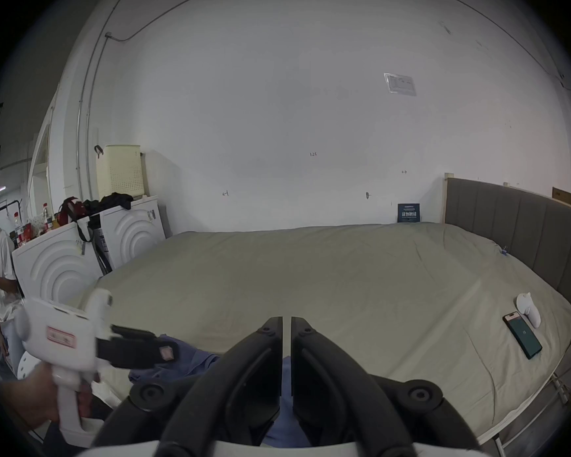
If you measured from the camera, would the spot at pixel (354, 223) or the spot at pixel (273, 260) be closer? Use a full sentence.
Of the spot at pixel (273, 260) and the spot at pixel (354, 223), the one nearer the lens is the spot at pixel (273, 260).
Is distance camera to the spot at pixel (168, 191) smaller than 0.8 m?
No.
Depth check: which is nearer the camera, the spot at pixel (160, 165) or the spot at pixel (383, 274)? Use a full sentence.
Of the two, the spot at pixel (160, 165) and the spot at pixel (383, 274), the one nearest the camera is the spot at pixel (383, 274).
